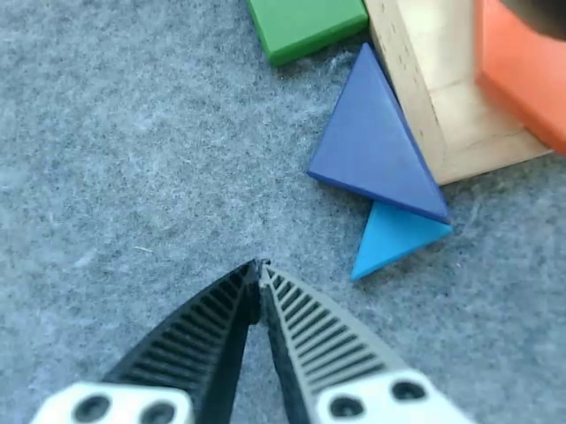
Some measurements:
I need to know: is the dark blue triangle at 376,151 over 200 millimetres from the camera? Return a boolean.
false

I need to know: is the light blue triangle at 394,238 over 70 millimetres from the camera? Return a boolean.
true

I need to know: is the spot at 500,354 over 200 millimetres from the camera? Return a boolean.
false

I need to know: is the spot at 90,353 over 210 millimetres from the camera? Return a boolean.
false

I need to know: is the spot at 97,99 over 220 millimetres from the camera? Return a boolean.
false

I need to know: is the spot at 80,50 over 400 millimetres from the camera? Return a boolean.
false

